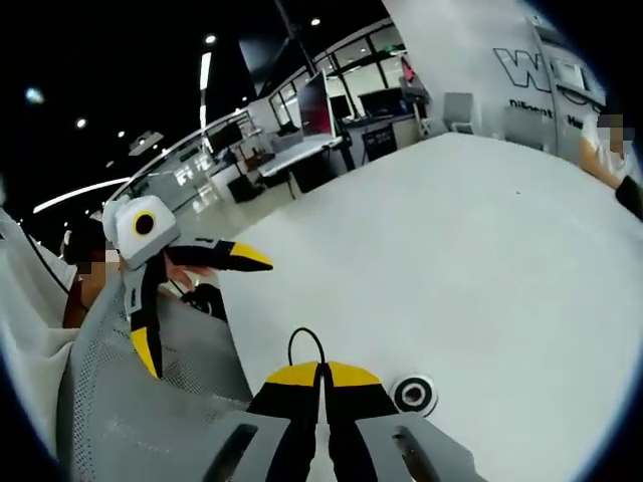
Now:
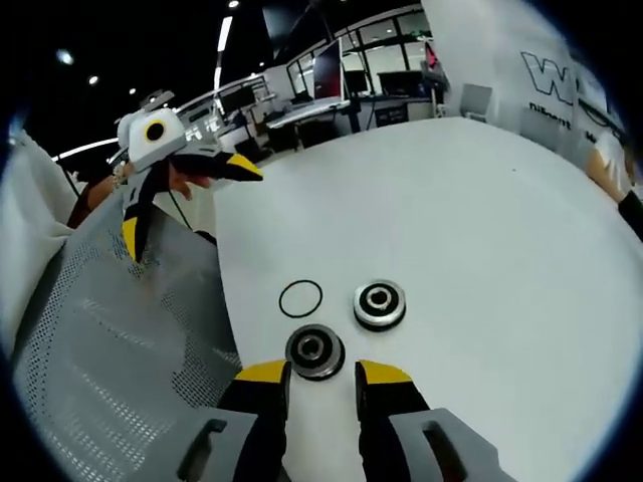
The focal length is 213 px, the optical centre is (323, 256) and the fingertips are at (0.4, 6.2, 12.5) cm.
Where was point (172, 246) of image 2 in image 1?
[184, 333]
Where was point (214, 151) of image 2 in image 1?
[212, 240]
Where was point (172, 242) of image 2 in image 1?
[183, 328]
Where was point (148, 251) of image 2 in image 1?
[165, 355]
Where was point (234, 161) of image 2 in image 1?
[238, 251]
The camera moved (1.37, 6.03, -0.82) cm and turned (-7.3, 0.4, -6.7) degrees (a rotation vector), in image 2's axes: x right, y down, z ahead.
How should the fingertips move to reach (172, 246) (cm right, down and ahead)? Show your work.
In image 1: (184, 333)
Lens distortion: too large to triangulate
Depth: about 23.0 cm
Right of the camera: about -20.0 cm
Down from the camera: about -1.3 cm
Offset = (right, down, depth) - fingertips = (-20.0, -1.3, 23.0) - (0.4, 6.2, 12.5) = (-20.4, -7.5, 10.5) cm
Would closing now pinch that exact spot? no
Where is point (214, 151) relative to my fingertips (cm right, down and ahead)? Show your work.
In image 1: (212, 240)
Lens distortion: too large to triangulate
Depth: about 21.3 cm
Right of the camera: about -13.4 cm
Down from the camera: about -12.9 cm
Offset = (right, down, depth) - fingertips = (-13.4, -12.9, 21.3) - (0.4, 6.2, 12.5) = (-13.8, -19.1, 8.8) cm
Would closing now pinch that exact spot? no
